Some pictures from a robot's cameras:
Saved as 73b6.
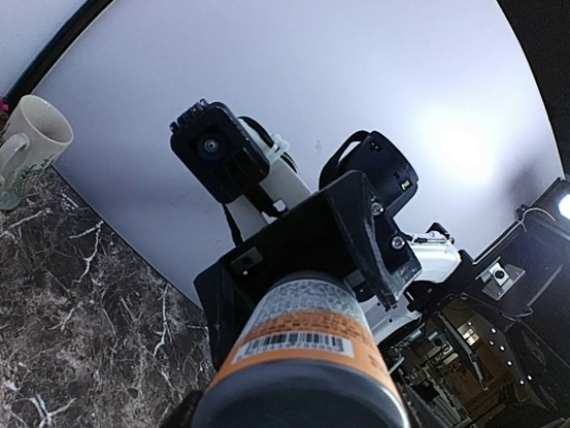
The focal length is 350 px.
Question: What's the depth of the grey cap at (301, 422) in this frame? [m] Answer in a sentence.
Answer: The z-distance from the camera to the grey cap at (301, 422) is 0.064m.

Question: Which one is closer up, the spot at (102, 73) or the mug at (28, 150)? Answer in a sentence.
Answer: Of the two, the spot at (102, 73) and the mug at (28, 150), the one nearest the camera is the mug at (28, 150).

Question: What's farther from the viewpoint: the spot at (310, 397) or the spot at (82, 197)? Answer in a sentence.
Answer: Out of the spot at (310, 397) and the spot at (82, 197), the one further from the camera is the spot at (82, 197).

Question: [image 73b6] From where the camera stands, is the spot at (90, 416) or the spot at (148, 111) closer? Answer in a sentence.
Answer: Comparing how far the spot at (90, 416) and the spot at (148, 111) are from the camera, the nearer is the spot at (90, 416).

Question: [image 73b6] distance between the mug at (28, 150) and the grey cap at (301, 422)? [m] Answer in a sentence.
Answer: As the crow flies, the mug at (28, 150) to the grey cap at (301, 422) is 0.434m.

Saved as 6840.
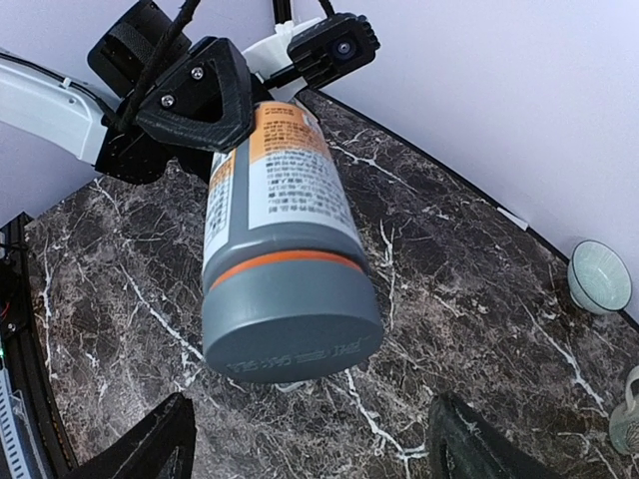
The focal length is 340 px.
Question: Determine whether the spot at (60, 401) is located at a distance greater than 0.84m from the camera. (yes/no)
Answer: no

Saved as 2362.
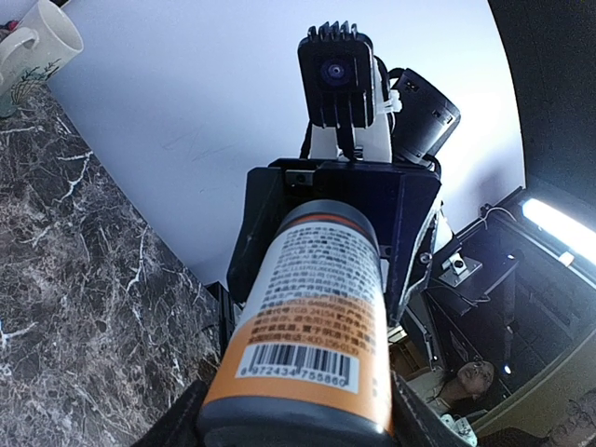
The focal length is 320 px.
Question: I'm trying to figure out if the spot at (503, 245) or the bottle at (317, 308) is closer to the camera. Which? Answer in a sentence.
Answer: Comparing the spot at (503, 245) and the bottle at (317, 308), the smaller distance from the camera belongs to the bottle at (317, 308).

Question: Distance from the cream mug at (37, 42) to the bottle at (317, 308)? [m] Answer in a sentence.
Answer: The bottle at (317, 308) and the cream mug at (37, 42) sit about 0.387m from each other.

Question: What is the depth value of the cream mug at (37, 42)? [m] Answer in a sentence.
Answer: Judging by eye, the cream mug at (37, 42) is 0.232m from the camera.

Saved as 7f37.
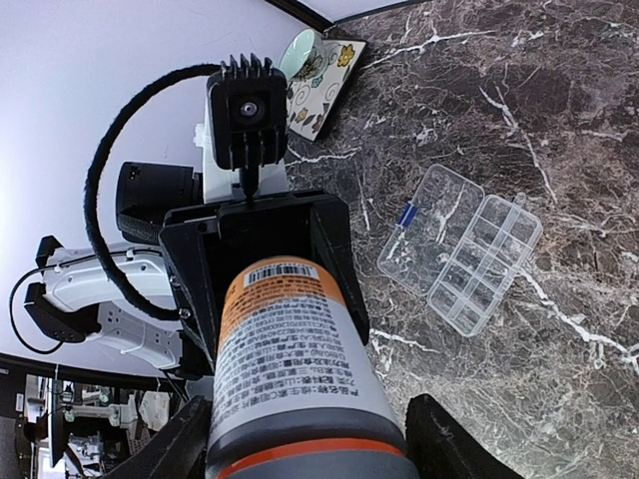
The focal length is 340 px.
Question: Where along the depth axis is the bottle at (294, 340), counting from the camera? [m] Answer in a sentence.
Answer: The distance from the camera to the bottle at (294, 340) is 0.088m.

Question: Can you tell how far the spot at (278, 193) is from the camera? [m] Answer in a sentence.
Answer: Measured from the camera, the spot at (278, 193) is 0.200m away.

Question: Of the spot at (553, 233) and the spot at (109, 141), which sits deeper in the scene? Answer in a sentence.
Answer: Between the spot at (553, 233) and the spot at (109, 141), the one lying at greater depth is the spot at (553, 233).

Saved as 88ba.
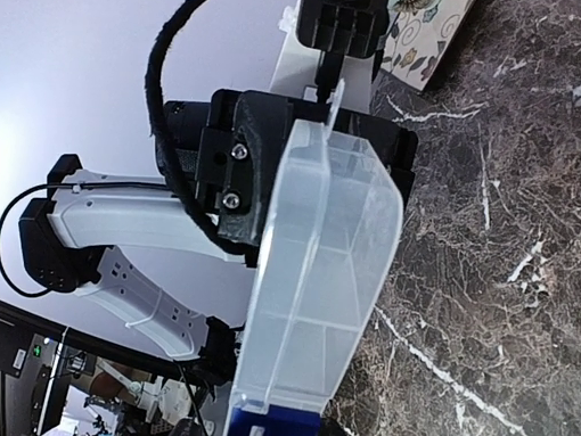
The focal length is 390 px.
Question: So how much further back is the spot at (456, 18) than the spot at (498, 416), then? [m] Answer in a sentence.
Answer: Along the optical axis, the spot at (456, 18) is offset behind the spot at (498, 416) by 0.200m.

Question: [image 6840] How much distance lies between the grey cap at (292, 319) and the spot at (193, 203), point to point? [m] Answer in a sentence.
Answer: In the real scene, the grey cap at (292, 319) and the spot at (193, 203) are separated by 0.501m, point to point.

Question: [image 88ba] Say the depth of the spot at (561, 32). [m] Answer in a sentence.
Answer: The spot at (561, 32) has a depth from the camera of 0.268m.

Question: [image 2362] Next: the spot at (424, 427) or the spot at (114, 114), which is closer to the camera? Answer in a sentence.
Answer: Weighing the spot at (424, 427) against the spot at (114, 114) for camera distance, the nearer is the spot at (424, 427).

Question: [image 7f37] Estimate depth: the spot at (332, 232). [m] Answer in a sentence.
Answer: Judging by eye, the spot at (332, 232) is 0.171m from the camera.

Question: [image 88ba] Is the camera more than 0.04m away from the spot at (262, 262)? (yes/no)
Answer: yes

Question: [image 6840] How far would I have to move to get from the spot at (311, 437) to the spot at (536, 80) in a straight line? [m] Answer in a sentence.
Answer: The Euclidean distance from the spot at (311, 437) to the spot at (536, 80) measures 0.525m.

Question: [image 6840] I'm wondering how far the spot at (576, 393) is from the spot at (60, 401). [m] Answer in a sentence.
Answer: From the spot at (60, 401) to the spot at (576, 393) it is 0.671m.

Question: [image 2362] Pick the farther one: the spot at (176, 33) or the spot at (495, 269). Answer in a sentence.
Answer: Of the spot at (176, 33) and the spot at (495, 269), the camera is farther from the spot at (495, 269).

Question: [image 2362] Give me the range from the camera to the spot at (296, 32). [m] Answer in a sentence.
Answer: The spot at (296, 32) appears at a camera distance of 0.537m.

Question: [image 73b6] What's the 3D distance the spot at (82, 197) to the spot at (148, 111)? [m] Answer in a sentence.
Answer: The distance separating the spot at (82, 197) and the spot at (148, 111) is roughly 0.223m.

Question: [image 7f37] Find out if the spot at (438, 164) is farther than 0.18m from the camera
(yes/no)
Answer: yes

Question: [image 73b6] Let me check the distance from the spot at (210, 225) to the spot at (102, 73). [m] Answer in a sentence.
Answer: A string stretched from the spot at (210, 225) to the spot at (102, 73) would measure 0.376m.

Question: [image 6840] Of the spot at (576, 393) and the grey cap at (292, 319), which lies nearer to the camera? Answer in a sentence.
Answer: From the camera's viewpoint, the closer of the spot at (576, 393) and the grey cap at (292, 319) is the grey cap at (292, 319).

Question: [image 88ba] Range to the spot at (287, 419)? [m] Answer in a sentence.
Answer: The camera sees the spot at (287, 419) at a depth of 0.076m.

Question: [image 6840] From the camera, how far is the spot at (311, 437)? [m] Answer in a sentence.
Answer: In camera coordinates, the spot at (311, 437) has a depth of 0.322m.

